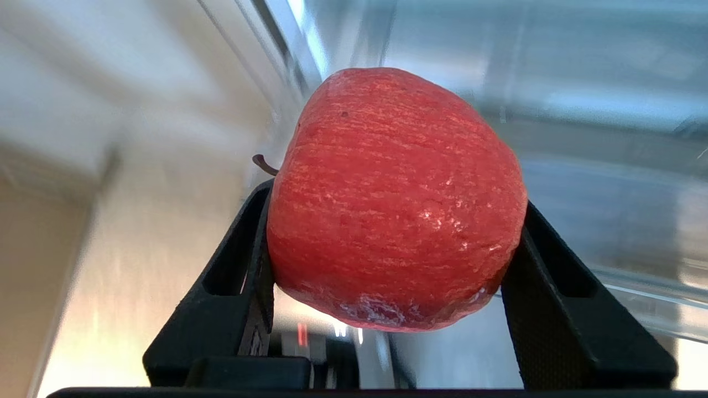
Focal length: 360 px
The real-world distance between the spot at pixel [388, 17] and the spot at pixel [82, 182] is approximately 1433mm.
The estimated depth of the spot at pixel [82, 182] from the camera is 1352mm.
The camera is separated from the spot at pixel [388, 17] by 426mm.
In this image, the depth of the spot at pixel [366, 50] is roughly 467mm.
